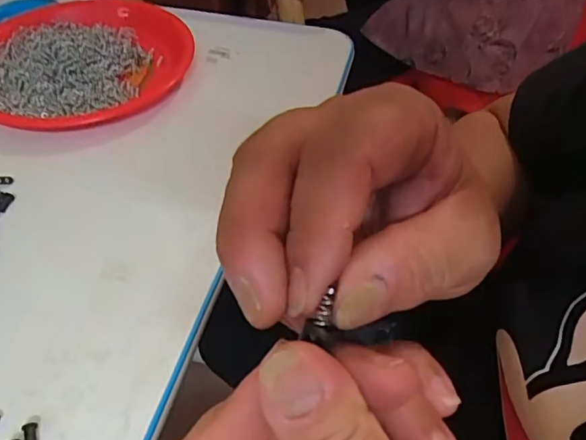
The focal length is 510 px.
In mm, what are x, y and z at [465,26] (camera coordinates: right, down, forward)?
(296, -330, 869)

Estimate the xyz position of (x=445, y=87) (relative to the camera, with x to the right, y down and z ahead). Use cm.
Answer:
(28.3, -24.6, 94.4)

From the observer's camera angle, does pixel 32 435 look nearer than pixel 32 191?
Yes

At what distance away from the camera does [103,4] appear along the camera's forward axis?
2.001 feet

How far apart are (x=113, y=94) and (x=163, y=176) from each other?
109 millimetres

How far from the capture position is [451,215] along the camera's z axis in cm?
14.8

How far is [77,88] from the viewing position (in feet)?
1.652

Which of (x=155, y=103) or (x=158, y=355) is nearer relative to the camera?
(x=158, y=355)

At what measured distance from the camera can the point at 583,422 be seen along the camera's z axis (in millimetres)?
221

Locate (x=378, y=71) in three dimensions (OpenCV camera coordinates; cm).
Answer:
(14.8, -25.6, 88.1)

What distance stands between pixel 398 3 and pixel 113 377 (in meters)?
1.031

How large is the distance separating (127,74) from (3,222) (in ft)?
0.671

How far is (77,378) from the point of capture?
1.036 ft

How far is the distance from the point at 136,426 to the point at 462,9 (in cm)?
80.9

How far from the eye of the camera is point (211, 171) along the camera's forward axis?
0.489m

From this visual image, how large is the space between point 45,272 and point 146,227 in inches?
3.02

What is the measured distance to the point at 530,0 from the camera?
88.1 centimetres

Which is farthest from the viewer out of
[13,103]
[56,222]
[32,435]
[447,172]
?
[13,103]

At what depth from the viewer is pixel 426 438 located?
5.08 inches

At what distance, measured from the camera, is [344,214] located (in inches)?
4.94

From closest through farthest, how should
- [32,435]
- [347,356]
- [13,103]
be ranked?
[347,356] < [32,435] < [13,103]

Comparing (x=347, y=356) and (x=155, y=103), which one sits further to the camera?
(x=155, y=103)

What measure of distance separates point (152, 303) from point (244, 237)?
9.27 inches
